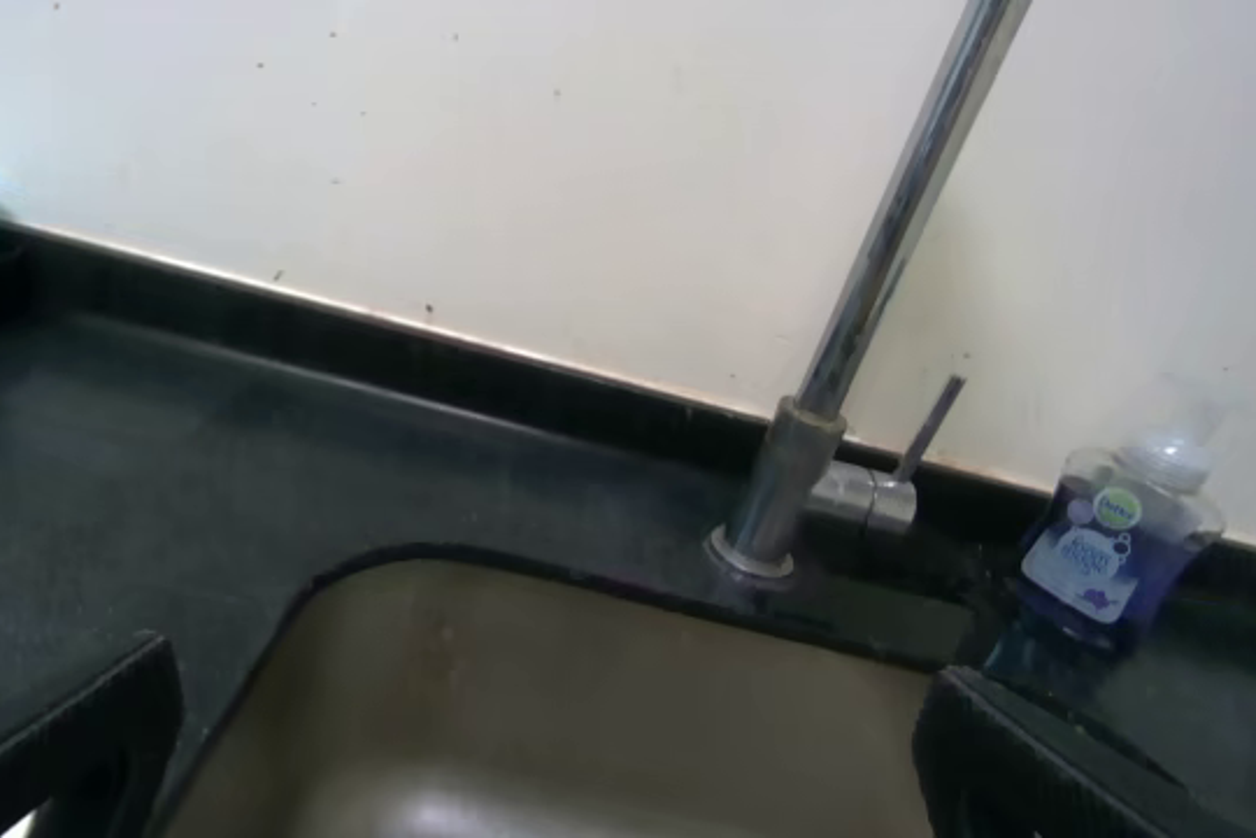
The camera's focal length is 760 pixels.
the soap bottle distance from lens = 42 cm
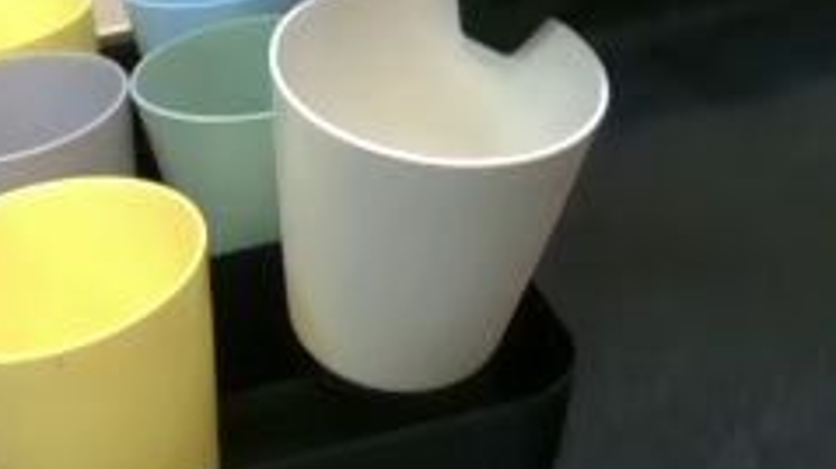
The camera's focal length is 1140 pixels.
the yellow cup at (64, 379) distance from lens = 24 cm
